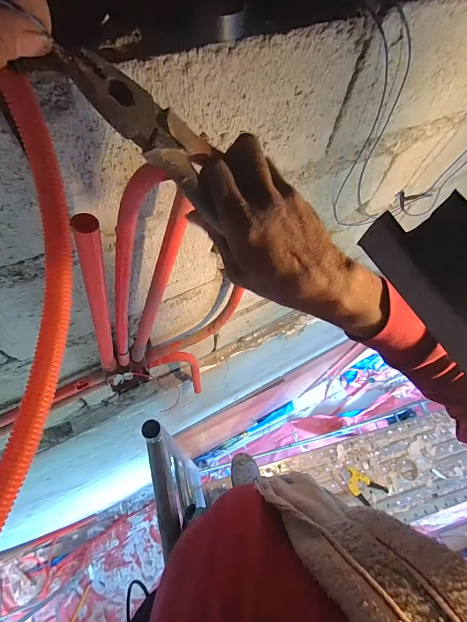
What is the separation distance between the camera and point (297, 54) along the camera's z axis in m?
0.368

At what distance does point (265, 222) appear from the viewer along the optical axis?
0.238m

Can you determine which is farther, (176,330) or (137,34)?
(176,330)

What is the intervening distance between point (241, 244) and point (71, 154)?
8.91 inches

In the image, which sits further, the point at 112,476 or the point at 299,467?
the point at 112,476

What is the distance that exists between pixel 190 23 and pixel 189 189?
20.0 cm

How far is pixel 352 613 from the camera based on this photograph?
21.4cm

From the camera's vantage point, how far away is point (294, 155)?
1.635ft

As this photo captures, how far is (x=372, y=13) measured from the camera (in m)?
0.387

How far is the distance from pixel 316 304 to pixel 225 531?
0.898ft

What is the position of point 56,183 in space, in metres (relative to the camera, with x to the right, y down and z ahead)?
(-0.140, -0.101, 0.252)

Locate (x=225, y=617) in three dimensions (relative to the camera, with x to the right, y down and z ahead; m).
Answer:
(-0.006, 0.239, 0.249)

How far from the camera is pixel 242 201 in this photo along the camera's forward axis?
23.6 centimetres

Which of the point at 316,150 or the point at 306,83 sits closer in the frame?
the point at 306,83

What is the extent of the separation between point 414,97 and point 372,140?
3.37 inches

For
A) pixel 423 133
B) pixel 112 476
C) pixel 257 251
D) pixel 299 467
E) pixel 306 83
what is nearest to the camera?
pixel 257 251

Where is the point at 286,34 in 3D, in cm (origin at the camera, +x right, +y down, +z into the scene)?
(5.7, -29.9, 34.4)

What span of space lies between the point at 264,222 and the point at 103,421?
3.176 ft

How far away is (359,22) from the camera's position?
377mm

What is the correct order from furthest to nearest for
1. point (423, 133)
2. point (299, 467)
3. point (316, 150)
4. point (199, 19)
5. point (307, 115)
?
1. point (299, 467)
2. point (423, 133)
3. point (316, 150)
4. point (307, 115)
5. point (199, 19)

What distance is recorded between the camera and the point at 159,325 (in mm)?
745

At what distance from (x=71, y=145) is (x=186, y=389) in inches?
36.33

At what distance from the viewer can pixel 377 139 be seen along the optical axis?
578mm
